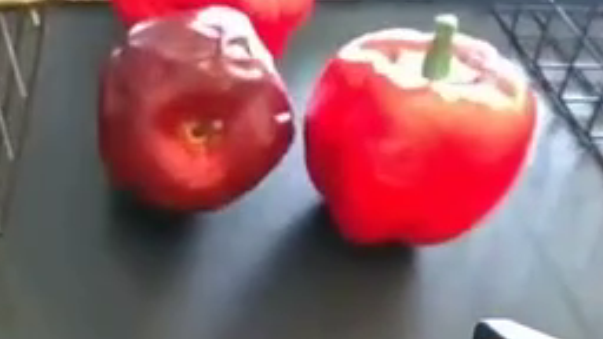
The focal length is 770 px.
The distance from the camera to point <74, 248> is two hundred seventy-eight millimetres.
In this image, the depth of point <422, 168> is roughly two hundred seventy-five millimetres.
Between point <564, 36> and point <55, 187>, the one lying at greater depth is point <564, 36>.
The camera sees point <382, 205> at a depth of two hundred eighty-six millimetres.
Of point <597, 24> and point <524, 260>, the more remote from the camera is point <597, 24>.
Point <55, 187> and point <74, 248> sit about thirty-three millimetres from each other.
